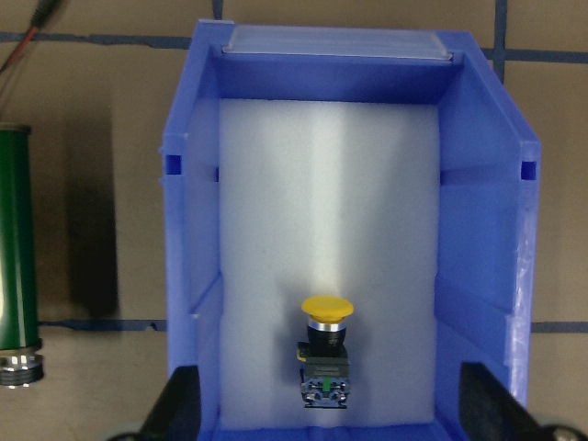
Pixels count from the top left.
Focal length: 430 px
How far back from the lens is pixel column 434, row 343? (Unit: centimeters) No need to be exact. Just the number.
35

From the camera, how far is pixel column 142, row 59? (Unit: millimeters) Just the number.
353

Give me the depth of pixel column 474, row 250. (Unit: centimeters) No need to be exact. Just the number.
29

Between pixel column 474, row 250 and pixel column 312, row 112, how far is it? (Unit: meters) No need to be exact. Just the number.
0.16

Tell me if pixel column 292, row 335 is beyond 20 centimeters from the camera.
Yep.

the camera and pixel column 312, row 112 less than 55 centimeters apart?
Yep.

